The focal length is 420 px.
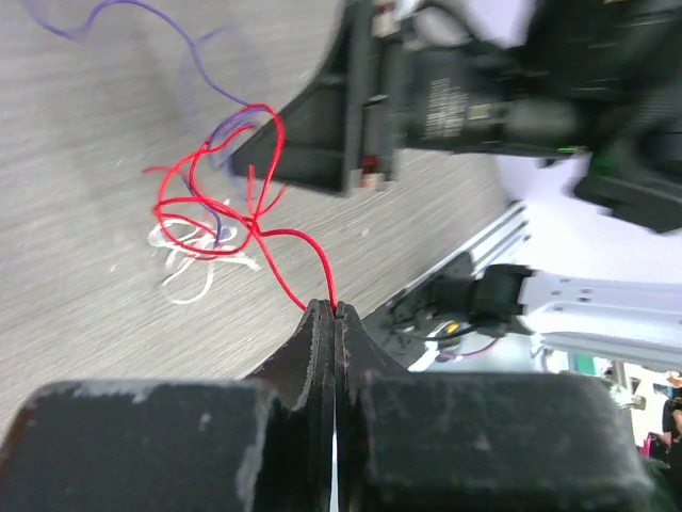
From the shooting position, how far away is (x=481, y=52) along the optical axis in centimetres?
22.2

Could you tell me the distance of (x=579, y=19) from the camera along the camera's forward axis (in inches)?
6.68

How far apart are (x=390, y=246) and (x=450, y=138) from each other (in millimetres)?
323

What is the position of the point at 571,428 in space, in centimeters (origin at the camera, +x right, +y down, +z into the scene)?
(1.8, 1.3, 3.2)

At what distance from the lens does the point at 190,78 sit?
369 millimetres

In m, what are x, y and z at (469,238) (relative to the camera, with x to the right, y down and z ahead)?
(0.206, -0.032, 0.677)

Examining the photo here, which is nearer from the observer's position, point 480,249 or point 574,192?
point 574,192

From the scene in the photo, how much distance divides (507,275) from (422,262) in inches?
4.89

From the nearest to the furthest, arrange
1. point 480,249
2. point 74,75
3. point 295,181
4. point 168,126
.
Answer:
point 295,181 → point 74,75 → point 168,126 → point 480,249

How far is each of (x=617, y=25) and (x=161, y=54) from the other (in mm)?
333

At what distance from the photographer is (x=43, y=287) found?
11.84 inches

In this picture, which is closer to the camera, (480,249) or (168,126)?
(168,126)

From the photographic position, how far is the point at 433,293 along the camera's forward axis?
59.2 centimetres

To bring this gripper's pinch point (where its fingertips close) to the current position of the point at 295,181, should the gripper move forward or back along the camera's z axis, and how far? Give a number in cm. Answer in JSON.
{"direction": "forward", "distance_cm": 10.1}

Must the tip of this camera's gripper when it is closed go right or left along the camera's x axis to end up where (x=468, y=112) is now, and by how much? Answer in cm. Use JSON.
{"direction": "right", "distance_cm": 7.1}

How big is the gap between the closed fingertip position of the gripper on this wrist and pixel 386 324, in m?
0.41

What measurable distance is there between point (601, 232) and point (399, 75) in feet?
2.21

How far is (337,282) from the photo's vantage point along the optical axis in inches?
19.32

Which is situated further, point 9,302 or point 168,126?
point 168,126

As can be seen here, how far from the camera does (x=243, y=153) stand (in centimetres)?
24.9

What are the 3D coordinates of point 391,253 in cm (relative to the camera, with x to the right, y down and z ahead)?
(6.5, -0.6, 55.1)

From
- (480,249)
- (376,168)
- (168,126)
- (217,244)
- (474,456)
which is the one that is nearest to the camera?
(474,456)

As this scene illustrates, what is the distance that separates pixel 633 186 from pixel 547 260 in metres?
0.66

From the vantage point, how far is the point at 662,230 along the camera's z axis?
222 millimetres

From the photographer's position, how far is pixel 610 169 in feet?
0.69

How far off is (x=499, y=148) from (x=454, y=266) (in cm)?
41.6

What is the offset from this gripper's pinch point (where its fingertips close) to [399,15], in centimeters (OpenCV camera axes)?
(3.0, -13.1, 4.3)
